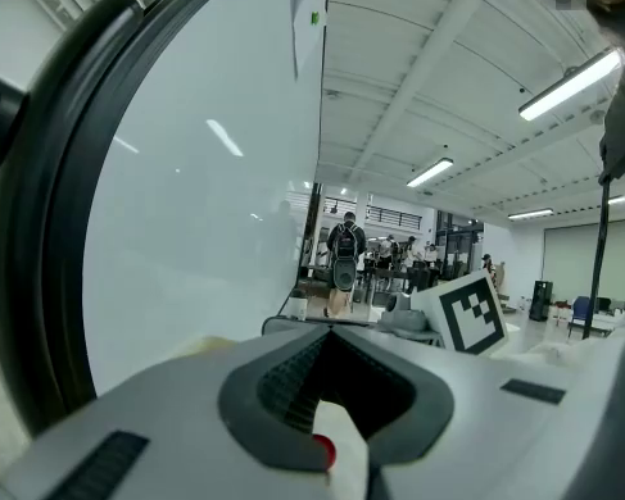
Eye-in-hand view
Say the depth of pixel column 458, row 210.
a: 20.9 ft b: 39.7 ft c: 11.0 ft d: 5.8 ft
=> c
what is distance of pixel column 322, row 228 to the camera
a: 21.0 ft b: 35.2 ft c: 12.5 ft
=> c
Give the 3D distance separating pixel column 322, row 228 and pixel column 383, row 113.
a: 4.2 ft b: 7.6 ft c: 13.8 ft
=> b
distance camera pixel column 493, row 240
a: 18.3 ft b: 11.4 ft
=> b
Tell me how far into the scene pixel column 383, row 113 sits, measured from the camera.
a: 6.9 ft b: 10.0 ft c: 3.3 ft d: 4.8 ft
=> a
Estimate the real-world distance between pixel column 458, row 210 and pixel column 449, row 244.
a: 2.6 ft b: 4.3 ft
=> a
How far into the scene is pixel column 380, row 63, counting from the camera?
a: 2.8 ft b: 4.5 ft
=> b
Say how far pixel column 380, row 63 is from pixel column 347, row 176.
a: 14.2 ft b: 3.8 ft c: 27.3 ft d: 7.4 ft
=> d
